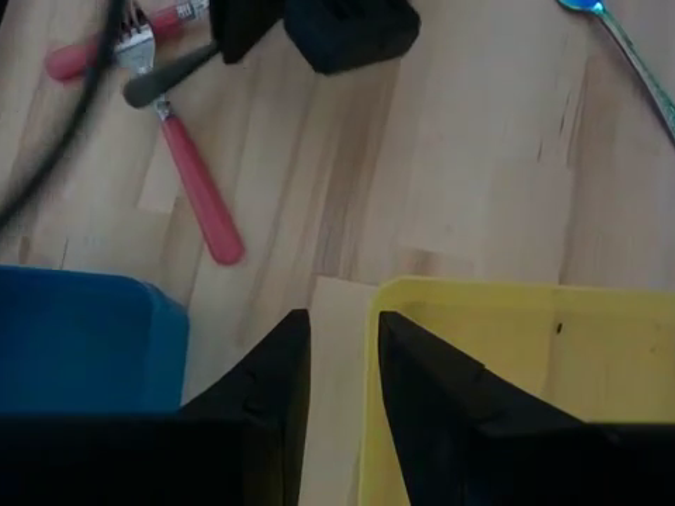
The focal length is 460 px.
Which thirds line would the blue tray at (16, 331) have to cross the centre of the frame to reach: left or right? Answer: right
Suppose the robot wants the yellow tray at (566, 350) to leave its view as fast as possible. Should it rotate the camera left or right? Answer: left
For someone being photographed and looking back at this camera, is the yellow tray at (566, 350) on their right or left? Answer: left
